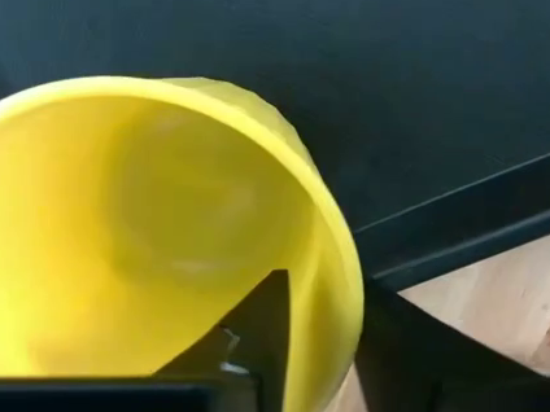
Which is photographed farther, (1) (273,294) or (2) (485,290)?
(2) (485,290)

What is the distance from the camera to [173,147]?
0.15 meters

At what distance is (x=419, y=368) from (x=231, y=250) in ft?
0.36

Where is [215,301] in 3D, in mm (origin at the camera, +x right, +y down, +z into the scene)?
(-21, 34, 150)

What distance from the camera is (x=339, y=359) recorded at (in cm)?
8.6

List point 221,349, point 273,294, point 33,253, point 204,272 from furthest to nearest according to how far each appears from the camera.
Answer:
1. point 204,272
2. point 33,253
3. point 273,294
4. point 221,349

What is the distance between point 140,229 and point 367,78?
0.11 metres

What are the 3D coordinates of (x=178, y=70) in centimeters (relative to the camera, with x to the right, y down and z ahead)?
(-3.9, -5.4, 17.0)

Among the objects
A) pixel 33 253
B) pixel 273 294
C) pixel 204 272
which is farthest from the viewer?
pixel 204 272

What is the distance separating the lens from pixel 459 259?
167mm

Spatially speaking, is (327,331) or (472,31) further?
(472,31)

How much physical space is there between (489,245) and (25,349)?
16.3 cm

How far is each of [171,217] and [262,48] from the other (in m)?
0.08

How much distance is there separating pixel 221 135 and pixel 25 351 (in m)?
0.09

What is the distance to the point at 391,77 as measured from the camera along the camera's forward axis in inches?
6.85

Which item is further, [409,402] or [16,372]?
[16,372]

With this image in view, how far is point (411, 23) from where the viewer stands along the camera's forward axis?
0.555 feet

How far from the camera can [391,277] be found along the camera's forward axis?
0.548ft

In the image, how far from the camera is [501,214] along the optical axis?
173 mm

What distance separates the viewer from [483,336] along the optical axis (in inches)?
7.85

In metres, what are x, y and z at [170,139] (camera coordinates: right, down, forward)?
(-0.037, -0.024, 0.151)

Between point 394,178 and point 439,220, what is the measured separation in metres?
0.03

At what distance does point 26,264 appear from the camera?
112 mm
